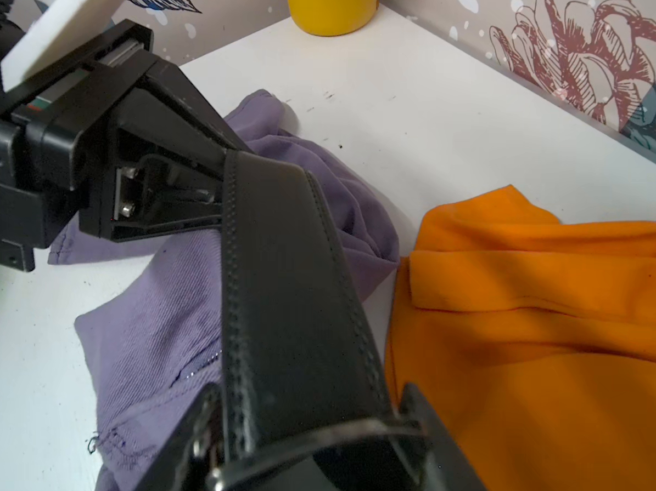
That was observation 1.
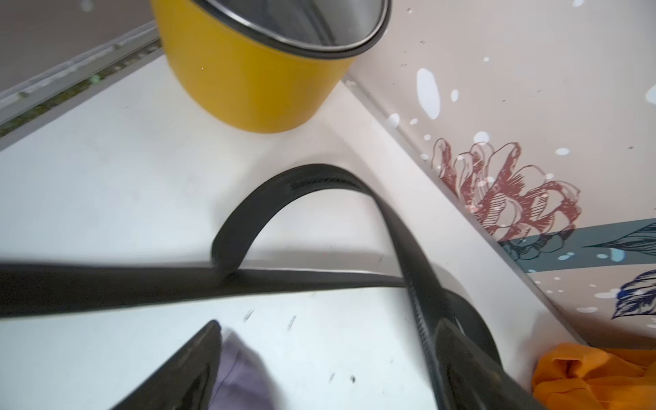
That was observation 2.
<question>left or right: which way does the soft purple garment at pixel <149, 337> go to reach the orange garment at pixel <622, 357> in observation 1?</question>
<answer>right</answer>
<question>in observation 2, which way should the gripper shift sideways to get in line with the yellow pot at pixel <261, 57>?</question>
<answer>left</answer>
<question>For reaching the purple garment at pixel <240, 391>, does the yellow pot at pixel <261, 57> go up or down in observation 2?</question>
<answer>down</answer>
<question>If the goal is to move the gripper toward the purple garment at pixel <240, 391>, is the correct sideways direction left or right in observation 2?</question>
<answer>left</answer>
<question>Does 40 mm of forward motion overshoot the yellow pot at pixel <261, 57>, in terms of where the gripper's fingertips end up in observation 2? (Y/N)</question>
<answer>N</answer>
